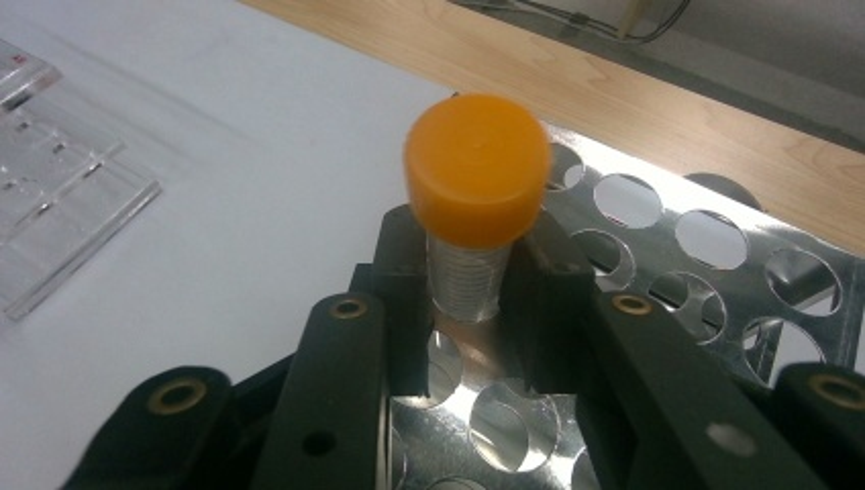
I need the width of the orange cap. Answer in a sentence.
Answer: For the orange cap, the width is 0.7 in.
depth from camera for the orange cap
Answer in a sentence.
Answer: The orange cap sits 2.1 in from the camera.
